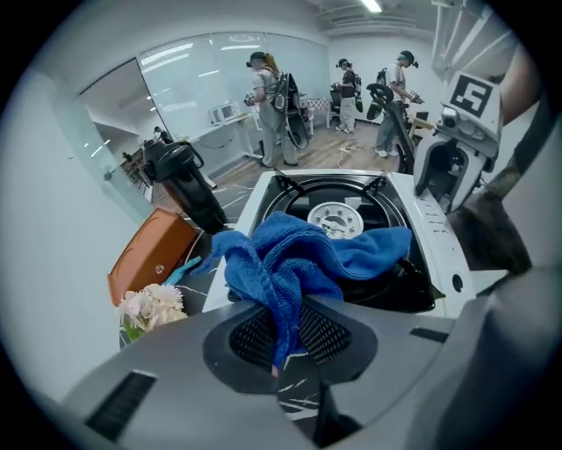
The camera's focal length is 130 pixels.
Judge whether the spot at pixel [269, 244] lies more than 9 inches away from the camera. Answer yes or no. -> No.
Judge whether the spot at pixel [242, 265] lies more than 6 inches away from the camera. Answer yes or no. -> No.
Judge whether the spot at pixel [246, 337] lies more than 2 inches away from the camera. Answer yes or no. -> Yes.
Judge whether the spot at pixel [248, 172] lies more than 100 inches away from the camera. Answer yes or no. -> No.
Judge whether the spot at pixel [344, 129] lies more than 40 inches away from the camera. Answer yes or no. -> Yes.
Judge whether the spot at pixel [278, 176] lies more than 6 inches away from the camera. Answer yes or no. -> Yes.
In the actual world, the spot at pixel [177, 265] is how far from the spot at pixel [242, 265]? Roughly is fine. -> It comes to 11 inches.
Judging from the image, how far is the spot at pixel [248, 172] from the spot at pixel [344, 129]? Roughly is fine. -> Around 106 inches, point to point.
